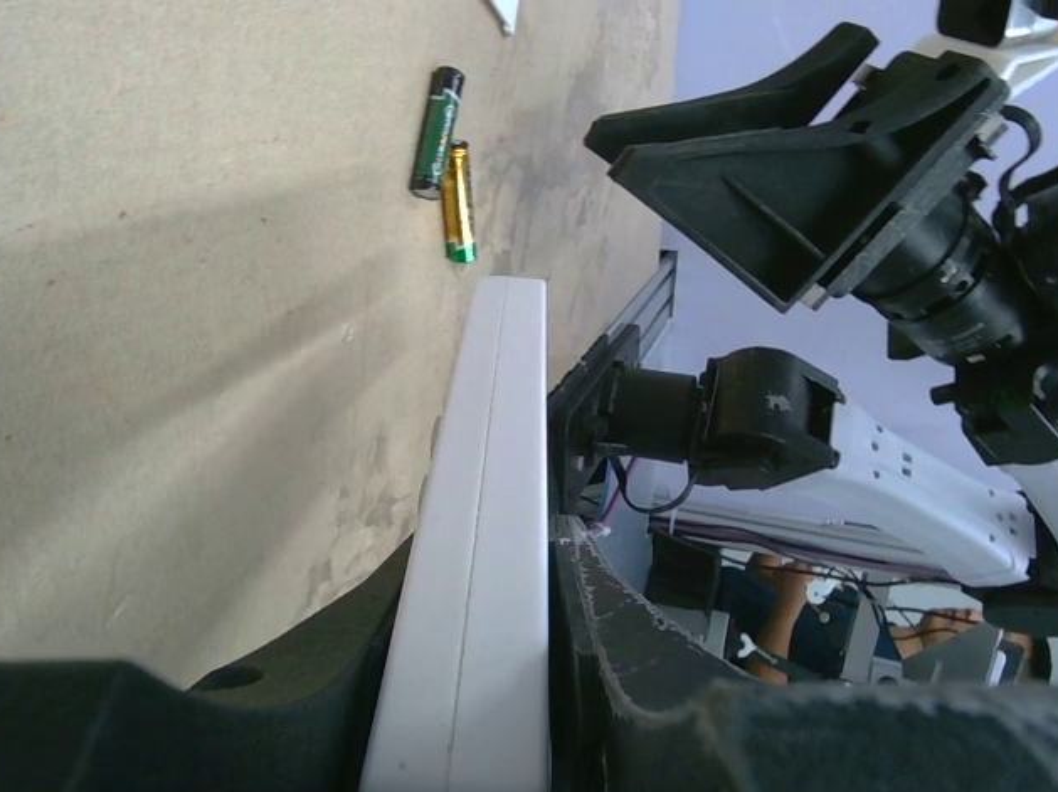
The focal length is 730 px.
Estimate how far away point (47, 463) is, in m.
0.130
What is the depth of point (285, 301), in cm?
18.6
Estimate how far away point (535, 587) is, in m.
0.093
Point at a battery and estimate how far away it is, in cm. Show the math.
Position in the image: (448, 79)
Edges: (423, 198), (450, 68)
Apparent span = sqrt((450 - 423)^2 + (198 - 68)^2) = 133 px
Physical span: about 4.4 cm
Depth = focal length * physical span / apparent span = 730 * 4.4 / 133 = 24.2 cm
